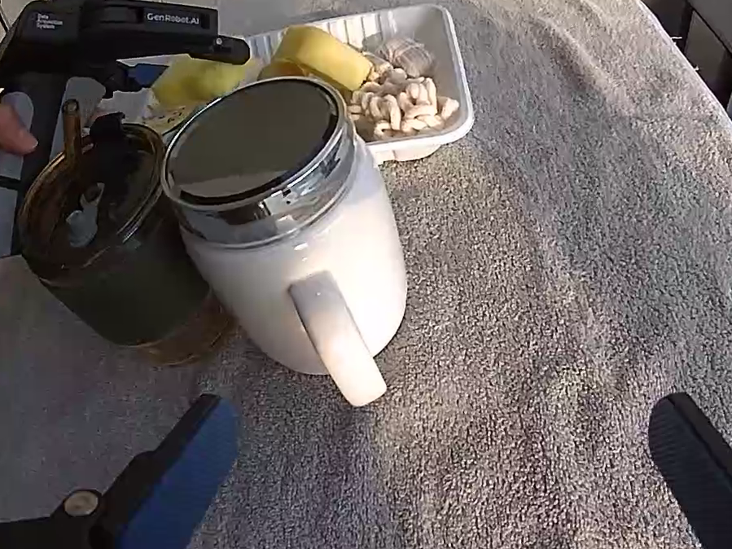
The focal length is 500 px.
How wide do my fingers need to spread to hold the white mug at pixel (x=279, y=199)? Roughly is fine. 77 millimetres
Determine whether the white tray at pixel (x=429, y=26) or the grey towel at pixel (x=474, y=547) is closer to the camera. The grey towel
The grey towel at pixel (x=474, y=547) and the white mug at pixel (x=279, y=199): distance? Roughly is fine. 156 millimetres
